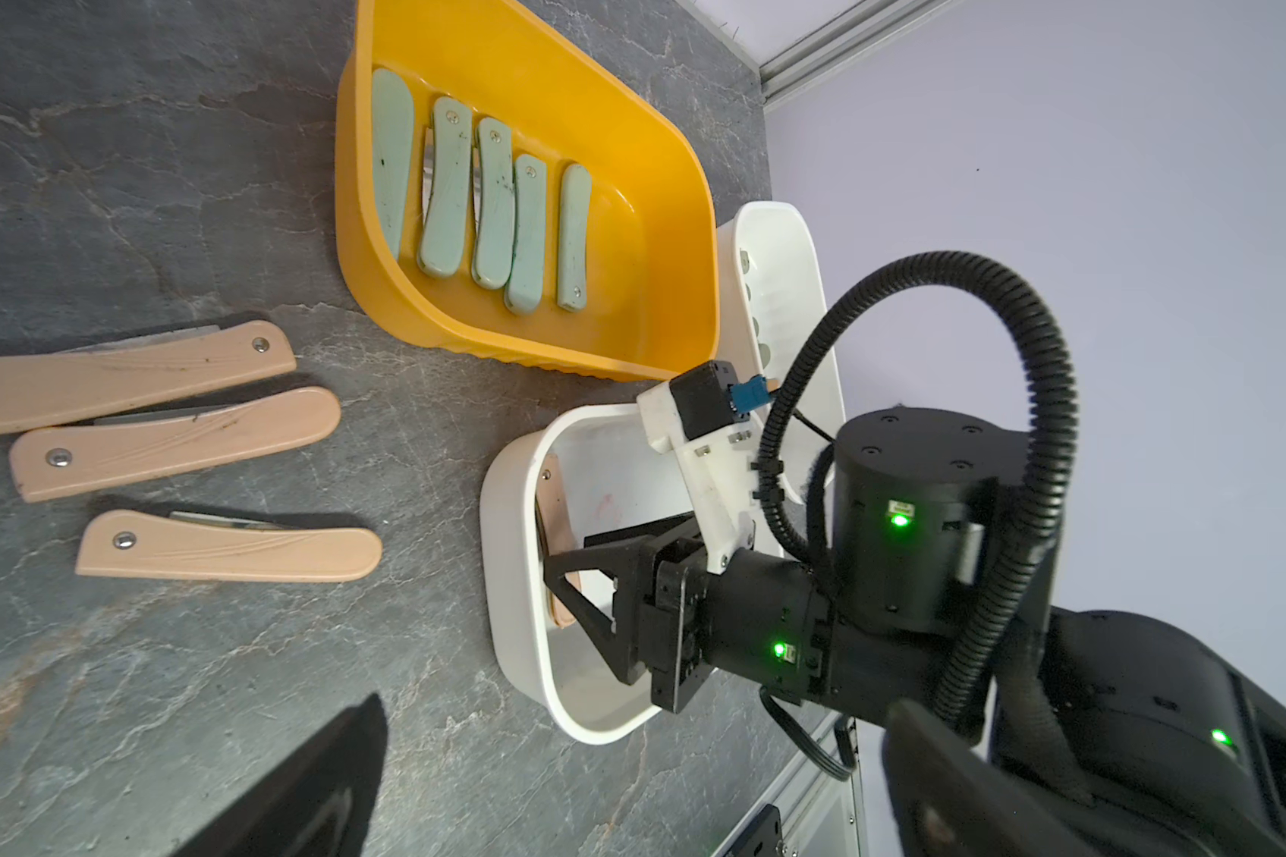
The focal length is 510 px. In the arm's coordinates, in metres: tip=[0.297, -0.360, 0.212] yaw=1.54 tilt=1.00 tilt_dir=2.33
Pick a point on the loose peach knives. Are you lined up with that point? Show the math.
Loose peach knives: at (199, 545)
Going straight down, the gripper lands at: (291, 625)
Error right in the picture ≈ -0.037 m
Error up in the picture ≈ 0.032 m
Picture right, in the arm's axes = (cos(yaw), sin(yaw)) = (cos(1.54), sin(1.54)) = (0.031, 1.000)
Picture up, in the arm's axes = (-sin(yaw), cos(yaw)) = (-1.000, 0.031)
Move = error right · picture right + error up · picture up = -0.037 · (0.031, 1.000) + 0.032 · (-1.000, 0.031) = (-0.033, -0.036) m
Goal = tip + move = (0.297, -0.360) + (-0.033, -0.036) = (0.264, -0.396) m
Length of the move = √((-0.033)² + (-0.036)²) = 0.049 m
Lined up (within 0.02 m)? 0.049 ≥ 0.02, so no
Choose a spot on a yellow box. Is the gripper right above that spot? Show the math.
Yellow box: at (655, 234)
Going straight down, the gripper lands at: (291, 625)
Error right in the picture ≈ 0.211 m
Error up in the picture ≈ 0.250 m
Picture right, in the arm's axes = (cos(yaw), sin(yaw)) = (cos(1.54), sin(1.54)) = (0.031, 1.000)
Picture up, in the arm's axes = (-sin(yaw), cos(yaw)) = (-1.000, 0.031)
Move = error right · picture right + error up · picture up = 0.211 · (0.031, 1.000) + 0.250 · (-1.000, 0.031) = (-0.243, 0.219) m
Goal = tip + move = (0.297, -0.360) + (-0.243, 0.219) = (0.054, -0.141) m
Length of the move = √((-0.243)² + 0.219²) = 0.327 m
Lined up (within 0.02 m)? 0.327 ≥ 0.02, so no
